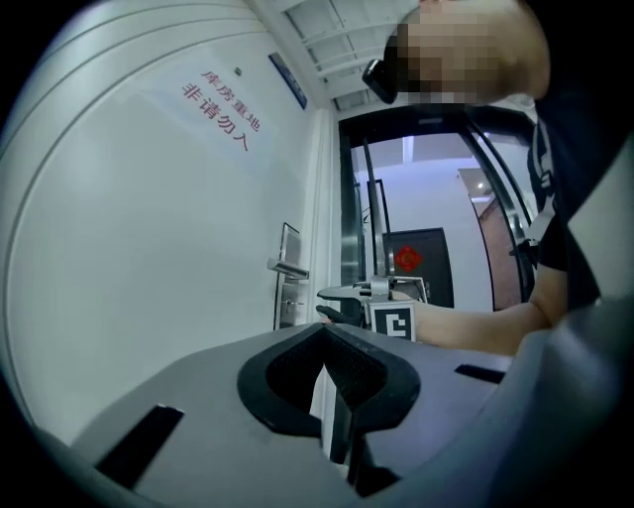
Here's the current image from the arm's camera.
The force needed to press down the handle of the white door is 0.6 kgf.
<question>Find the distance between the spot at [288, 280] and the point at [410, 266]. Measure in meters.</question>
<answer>3.56</answer>
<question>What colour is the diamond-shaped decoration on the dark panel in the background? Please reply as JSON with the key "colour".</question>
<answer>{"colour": "red"}</answer>
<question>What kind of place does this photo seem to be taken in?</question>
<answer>It appears to be indoors, beside a white door near a dark-framed glass doorway.</answer>
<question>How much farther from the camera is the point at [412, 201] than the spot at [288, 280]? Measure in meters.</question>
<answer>3.01</answer>
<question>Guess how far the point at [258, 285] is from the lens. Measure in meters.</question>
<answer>0.29</answer>
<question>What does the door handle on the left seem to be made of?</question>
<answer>Silver-coloured metal</answer>
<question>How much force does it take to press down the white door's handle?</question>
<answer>It takes 0.6 kgf to press down the handle.</answer>
